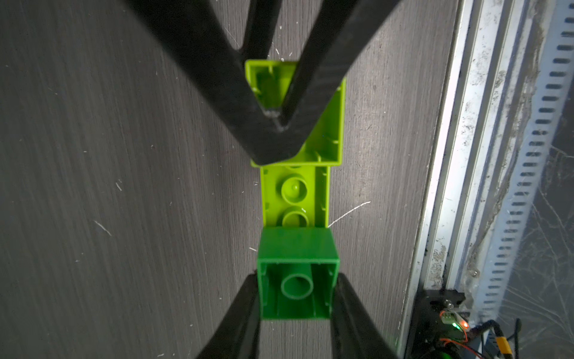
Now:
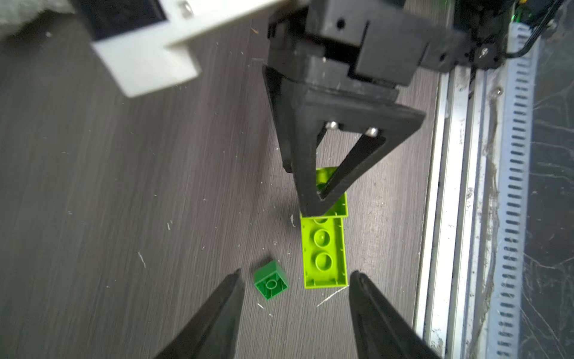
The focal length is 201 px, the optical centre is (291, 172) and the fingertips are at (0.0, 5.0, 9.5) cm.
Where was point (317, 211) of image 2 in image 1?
[280, 152]
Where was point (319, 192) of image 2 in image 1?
[276, 114]
